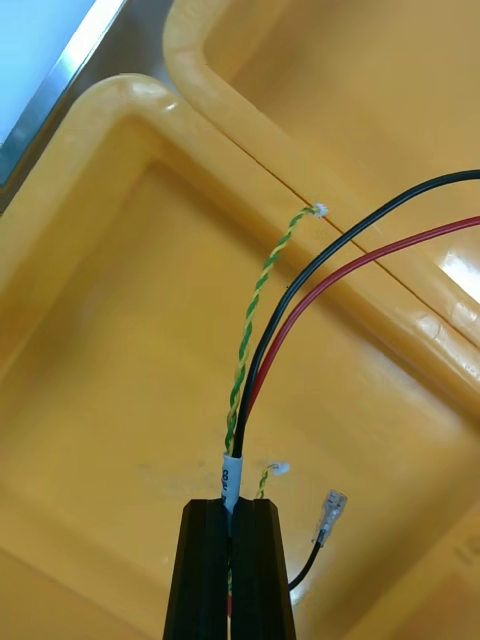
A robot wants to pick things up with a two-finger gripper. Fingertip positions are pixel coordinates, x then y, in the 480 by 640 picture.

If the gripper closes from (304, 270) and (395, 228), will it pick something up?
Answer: No

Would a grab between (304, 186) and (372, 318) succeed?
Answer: Yes

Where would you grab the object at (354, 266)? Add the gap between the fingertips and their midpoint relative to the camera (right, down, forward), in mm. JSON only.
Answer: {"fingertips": [[328, 204], [369, 293]], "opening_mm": 41, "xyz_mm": [48, -29, 161]}

